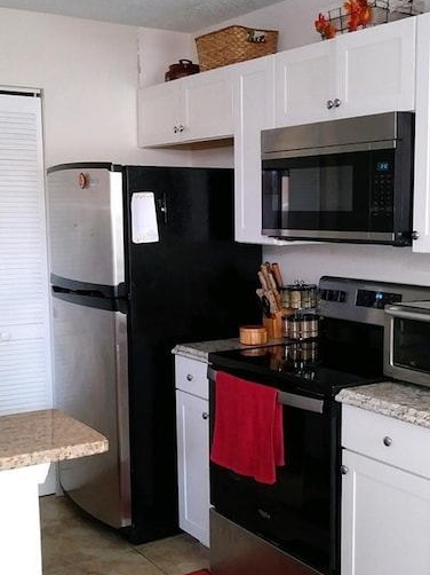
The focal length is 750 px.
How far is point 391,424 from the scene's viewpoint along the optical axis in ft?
7.26

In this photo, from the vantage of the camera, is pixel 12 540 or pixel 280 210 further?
pixel 280 210

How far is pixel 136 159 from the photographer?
13.6 feet

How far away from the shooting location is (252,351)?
3.00 meters

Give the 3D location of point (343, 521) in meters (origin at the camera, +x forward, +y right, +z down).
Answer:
(2.42, 0.42, 0.76)

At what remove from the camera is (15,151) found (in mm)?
3836

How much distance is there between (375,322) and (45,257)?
71.0 inches

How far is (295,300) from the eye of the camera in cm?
329

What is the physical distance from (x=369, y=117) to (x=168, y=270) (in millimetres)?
1208

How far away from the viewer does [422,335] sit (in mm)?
2353

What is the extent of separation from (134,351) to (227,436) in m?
0.67

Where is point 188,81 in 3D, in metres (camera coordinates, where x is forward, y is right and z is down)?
(3.63, -0.13, -0.98)

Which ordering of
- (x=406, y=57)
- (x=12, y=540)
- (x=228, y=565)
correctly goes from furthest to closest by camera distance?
(x=228, y=565) > (x=406, y=57) > (x=12, y=540)

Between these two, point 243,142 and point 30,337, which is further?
point 30,337

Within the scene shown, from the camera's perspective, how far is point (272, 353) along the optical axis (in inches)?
117

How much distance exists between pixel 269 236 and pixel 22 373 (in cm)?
156

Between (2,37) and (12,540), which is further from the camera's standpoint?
(2,37)

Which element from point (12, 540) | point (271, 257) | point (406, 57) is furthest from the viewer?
point (271, 257)

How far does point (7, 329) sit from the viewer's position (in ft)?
12.7

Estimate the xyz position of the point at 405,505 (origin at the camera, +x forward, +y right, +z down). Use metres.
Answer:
(2.19, 0.56, 0.65)

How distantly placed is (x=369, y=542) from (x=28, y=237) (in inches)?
92.7

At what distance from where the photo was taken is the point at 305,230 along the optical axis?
2937 mm

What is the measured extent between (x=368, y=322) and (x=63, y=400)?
1644 mm
